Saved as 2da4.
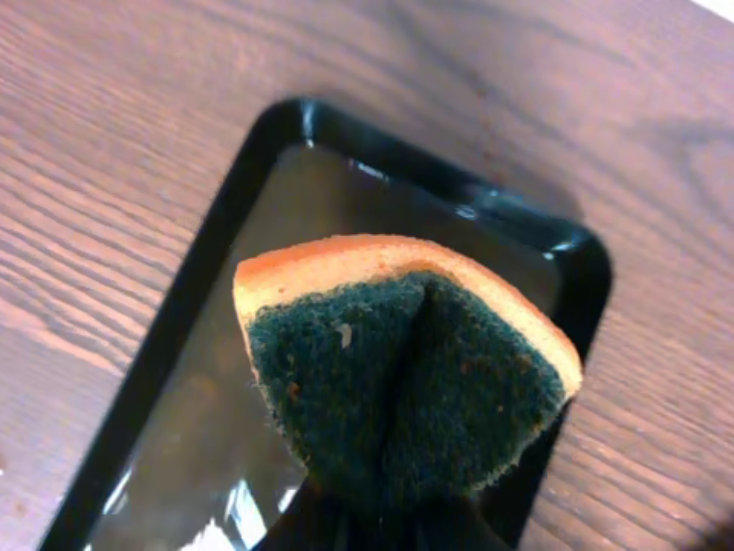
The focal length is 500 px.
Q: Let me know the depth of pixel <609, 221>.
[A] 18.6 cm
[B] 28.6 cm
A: [B] 28.6 cm
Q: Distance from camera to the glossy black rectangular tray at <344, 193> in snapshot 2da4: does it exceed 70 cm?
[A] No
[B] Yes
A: [A] No
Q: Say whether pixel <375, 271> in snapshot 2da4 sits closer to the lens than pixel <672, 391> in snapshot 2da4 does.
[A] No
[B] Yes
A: [B] Yes
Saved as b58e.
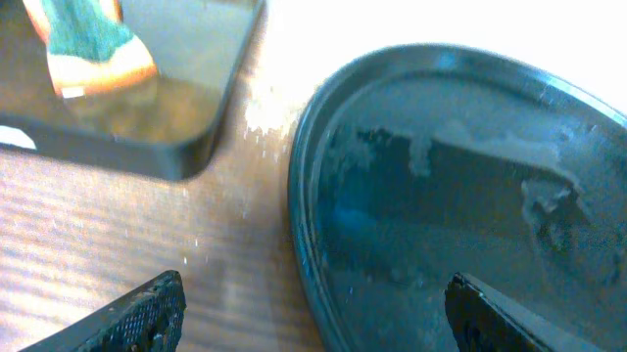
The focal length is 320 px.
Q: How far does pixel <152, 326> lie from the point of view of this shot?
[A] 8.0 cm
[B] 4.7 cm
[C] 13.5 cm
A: [A] 8.0 cm
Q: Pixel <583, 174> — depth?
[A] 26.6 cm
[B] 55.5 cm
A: [A] 26.6 cm
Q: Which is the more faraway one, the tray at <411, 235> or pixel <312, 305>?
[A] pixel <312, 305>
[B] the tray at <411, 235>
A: [B] the tray at <411, 235>
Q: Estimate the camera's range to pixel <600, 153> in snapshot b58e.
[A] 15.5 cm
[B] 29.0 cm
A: [B] 29.0 cm
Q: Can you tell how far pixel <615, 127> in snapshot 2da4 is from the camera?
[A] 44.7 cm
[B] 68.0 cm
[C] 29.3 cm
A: [C] 29.3 cm
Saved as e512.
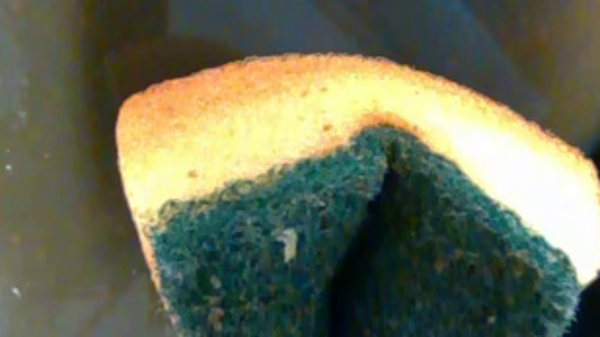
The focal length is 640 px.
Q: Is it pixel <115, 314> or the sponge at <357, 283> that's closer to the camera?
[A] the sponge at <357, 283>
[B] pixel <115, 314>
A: [A] the sponge at <357, 283>
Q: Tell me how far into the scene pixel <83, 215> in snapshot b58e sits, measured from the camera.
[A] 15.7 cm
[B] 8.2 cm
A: [A] 15.7 cm
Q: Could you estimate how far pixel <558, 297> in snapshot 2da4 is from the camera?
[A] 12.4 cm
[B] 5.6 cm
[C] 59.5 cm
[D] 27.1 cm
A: [D] 27.1 cm
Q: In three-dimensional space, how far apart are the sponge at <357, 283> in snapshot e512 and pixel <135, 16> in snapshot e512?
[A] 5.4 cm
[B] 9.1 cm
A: [B] 9.1 cm
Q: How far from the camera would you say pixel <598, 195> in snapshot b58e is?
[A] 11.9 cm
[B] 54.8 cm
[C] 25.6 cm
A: [C] 25.6 cm
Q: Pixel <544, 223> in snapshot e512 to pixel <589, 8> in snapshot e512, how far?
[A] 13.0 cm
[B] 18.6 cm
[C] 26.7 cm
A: [A] 13.0 cm
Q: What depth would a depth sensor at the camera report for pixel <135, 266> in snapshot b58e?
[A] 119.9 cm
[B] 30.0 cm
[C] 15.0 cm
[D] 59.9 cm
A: [C] 15.0 cm
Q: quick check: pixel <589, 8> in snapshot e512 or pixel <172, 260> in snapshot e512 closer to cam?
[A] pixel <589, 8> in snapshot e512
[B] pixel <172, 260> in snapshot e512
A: [B] pixel <172, 260> in snapshot e512
